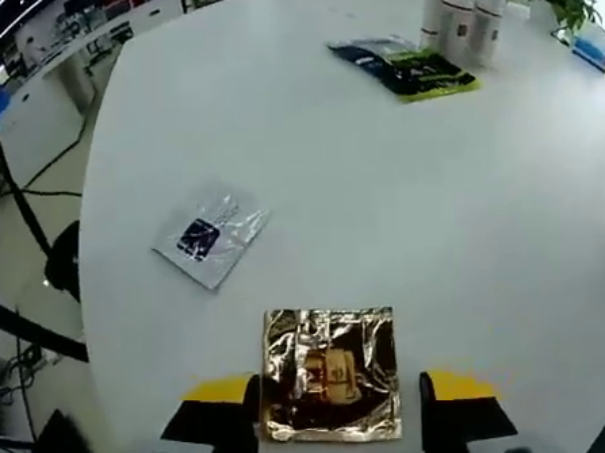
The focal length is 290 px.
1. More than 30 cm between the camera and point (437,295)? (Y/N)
N.
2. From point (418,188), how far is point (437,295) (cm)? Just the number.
7.1
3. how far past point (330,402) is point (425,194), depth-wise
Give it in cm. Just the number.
5.8
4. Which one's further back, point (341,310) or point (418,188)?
point (418,188)
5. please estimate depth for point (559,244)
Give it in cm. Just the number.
13.4
